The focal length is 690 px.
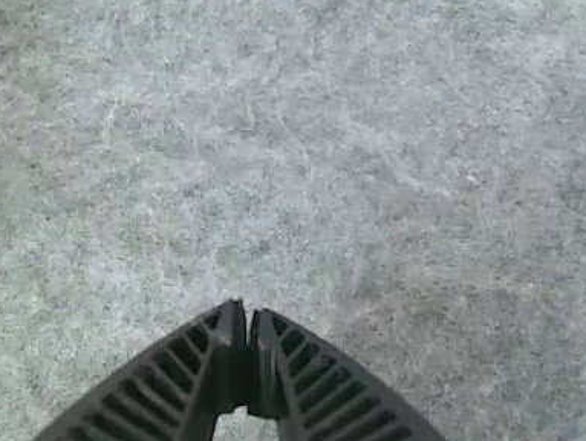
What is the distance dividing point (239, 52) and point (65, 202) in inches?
2.88

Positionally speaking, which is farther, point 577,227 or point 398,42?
point 398,42

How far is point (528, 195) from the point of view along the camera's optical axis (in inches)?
7.68

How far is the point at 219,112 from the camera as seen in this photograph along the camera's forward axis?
0.216 metres

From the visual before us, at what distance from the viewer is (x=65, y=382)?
18.6cm

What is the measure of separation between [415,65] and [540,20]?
0.042m

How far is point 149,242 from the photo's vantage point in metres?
0.201

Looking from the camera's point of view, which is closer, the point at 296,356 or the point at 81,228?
the point at 296,356

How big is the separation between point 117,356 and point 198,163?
6.1 centimetres

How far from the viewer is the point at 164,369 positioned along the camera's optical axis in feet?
0.369

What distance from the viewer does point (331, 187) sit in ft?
0.663

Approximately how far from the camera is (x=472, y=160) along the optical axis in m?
0.201

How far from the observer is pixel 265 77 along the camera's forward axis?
0.220 m

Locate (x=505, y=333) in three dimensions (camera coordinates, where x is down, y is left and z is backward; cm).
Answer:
(2.9, -5.4, -18.0)

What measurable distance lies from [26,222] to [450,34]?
0.143 m

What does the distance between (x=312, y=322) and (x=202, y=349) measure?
70 millimetres

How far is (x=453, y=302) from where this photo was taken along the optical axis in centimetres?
18.4

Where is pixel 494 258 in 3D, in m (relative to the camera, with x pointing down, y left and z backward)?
(0.010, -0.054, -0.188)

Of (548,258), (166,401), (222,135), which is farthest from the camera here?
(222,135)

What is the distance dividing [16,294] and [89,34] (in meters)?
0.092

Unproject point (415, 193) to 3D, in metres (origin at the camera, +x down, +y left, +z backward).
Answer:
(-0.008, -0.035, -0.198)

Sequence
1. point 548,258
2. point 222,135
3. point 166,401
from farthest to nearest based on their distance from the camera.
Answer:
point 222,135
point 548,258
point 166,401

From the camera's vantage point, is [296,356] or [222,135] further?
[222,135]
